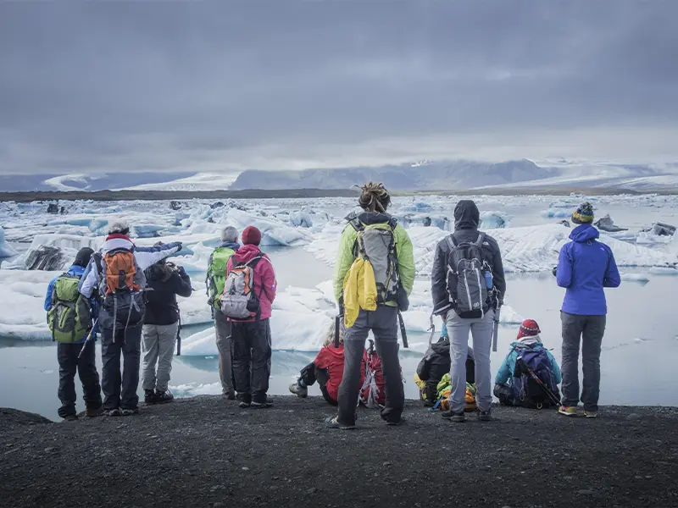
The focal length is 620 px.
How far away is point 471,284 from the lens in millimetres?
3826

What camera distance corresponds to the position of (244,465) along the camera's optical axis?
3.21 meters

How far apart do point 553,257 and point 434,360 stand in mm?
15140

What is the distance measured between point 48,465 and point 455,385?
2.46 m

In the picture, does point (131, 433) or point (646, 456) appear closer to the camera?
point (646, 456)

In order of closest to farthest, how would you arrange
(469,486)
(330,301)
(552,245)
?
(469,486)
(330,301)
(552,245)

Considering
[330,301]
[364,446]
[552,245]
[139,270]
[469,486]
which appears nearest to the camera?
[469,486]

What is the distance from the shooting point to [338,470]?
3.11m

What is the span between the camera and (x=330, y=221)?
36875 millimetres

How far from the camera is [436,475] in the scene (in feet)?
9.90

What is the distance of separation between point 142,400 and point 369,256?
11.9ft

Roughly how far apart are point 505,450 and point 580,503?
2.40 ft

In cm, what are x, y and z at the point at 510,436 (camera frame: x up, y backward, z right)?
(-110, -370, 103)

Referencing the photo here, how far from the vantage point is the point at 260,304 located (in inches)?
178

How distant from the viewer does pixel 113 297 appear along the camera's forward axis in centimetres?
437

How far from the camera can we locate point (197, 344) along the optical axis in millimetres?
8531

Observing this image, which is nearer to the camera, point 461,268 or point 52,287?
point 461,268

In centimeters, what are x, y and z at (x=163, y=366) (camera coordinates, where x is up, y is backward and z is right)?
(-92, -507, -145)

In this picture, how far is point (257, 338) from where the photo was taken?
460 centimetres

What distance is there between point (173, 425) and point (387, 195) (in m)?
2.13

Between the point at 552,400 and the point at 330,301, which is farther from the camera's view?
the point at 330,301

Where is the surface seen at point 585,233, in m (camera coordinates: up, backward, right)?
(0.14, -4.27, 1.71)

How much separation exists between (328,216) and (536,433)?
39041mm
